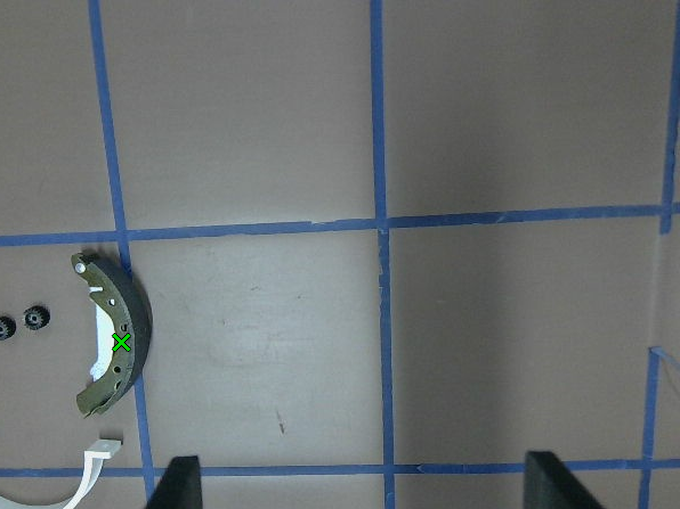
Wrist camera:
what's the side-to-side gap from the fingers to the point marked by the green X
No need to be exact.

20 centimetres left.

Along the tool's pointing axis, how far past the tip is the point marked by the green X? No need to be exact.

32 centimetres.

